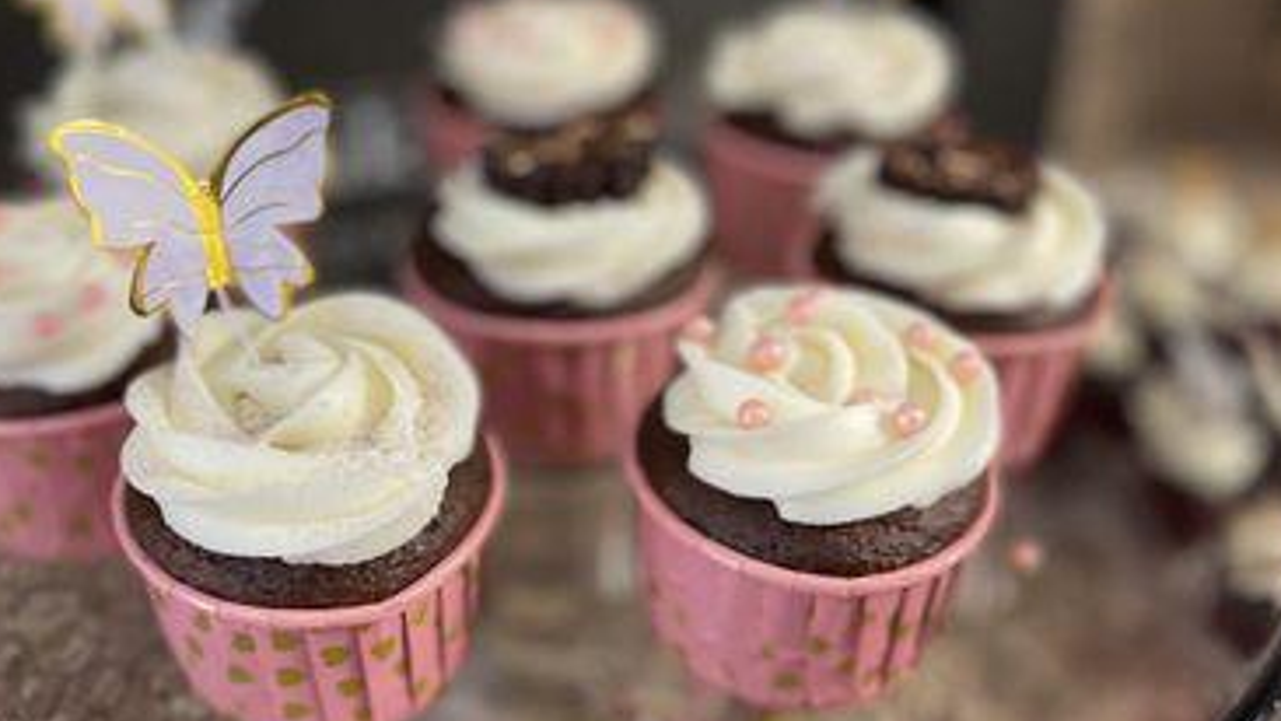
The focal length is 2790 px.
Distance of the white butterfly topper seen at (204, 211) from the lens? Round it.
19 inches
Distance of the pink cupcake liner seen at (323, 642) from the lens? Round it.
20 inches
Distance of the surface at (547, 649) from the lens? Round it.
26 inches
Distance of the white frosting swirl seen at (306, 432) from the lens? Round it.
20 inches
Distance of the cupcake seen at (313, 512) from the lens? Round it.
20 inches
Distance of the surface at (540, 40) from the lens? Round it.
27 inches
